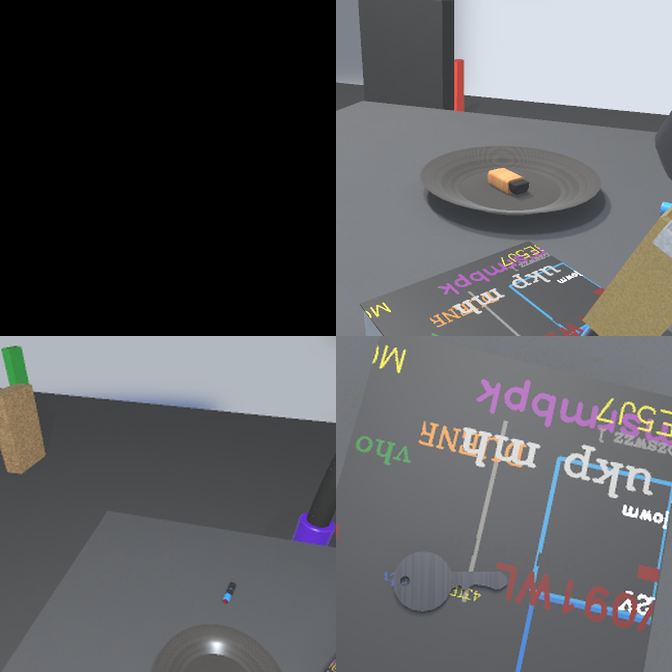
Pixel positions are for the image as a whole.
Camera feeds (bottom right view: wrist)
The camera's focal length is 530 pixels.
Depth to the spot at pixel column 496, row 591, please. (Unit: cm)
22.3 cm
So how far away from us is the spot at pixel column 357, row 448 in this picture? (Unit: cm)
22.7 cm
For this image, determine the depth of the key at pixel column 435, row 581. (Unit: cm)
21.9 cm
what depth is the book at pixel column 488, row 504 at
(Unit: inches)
9.0 in
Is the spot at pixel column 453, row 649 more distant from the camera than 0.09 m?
yes
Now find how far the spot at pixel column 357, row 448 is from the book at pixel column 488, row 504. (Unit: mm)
62 mm
